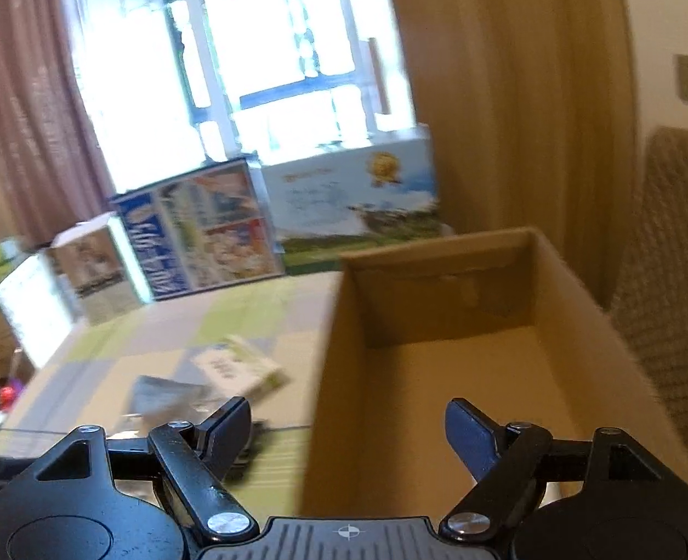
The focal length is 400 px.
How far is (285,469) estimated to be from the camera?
1.194 feet

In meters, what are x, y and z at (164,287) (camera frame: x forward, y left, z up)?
(0.735, 0.344, -0.012)

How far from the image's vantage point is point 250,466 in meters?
0.375

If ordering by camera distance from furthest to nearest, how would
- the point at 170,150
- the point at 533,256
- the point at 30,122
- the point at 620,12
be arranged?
the point at 170,150
the point at 30,122
the point at 620,12
the point at 533,256

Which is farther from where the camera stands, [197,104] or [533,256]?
[197,104]

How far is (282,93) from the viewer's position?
297.8 centimetres

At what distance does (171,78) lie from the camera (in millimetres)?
2709

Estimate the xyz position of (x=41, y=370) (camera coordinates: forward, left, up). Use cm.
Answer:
(61.6, 58.1, -16.3)

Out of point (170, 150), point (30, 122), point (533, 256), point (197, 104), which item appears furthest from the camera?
point (197, 104)

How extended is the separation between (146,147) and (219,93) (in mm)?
1143

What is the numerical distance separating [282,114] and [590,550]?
3310 millimetres

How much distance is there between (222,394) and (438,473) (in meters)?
0.257

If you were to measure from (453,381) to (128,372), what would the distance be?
47.7 centimetres

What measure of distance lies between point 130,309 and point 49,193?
54.55 inches

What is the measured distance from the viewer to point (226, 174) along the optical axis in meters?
0.629

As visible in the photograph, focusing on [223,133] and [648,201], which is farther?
[223,133]

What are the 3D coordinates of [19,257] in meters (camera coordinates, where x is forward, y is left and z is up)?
(1.240, 1.276, 0.113)

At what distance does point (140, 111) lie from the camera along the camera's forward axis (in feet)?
7.872

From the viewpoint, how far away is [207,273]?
0.719 m

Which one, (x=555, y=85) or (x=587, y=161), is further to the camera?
(x=587, y=161)

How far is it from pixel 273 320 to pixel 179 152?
9.023 ft

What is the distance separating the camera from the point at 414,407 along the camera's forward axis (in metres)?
0.399

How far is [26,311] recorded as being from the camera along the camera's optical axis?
1.096 meters
